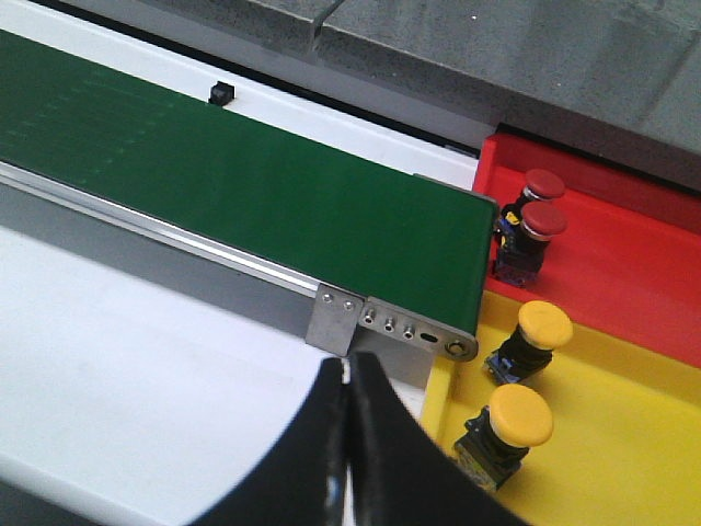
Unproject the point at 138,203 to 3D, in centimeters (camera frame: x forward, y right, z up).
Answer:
(38.0, -14.6, 3.3)

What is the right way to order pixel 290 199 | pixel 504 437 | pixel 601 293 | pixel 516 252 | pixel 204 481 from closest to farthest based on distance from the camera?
pixel 504 437 < pixel 204 481 < pixel 290 199 < pixel 516 252 < pixel 601 293

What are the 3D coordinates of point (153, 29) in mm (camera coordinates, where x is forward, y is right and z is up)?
(667, -237, 271)

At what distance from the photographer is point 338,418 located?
0.087 meters

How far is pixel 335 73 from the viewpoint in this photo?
626 mm

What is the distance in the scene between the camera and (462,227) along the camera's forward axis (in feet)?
1.405

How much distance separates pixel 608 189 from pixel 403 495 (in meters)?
0.615

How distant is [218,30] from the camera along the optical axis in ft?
2.094

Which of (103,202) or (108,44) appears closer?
(103,202)

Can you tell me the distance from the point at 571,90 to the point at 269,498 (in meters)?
0.614

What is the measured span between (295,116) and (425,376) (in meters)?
0.352

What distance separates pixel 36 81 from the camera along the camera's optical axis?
457 mm

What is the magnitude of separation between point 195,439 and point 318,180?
212 millimetres

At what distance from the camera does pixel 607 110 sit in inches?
22.54

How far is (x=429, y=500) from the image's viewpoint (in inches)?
2.55

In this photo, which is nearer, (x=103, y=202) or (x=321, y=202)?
(x=103, y=202)

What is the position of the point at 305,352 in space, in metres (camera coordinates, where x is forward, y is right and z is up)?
(0.404, -0.031, -0.076)

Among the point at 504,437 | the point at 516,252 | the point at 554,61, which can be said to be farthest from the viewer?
the point at 554,61

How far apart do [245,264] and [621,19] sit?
2.394ft

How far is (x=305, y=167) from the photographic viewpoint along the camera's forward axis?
444mm

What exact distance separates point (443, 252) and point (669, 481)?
225 mm

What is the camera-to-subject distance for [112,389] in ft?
1.166
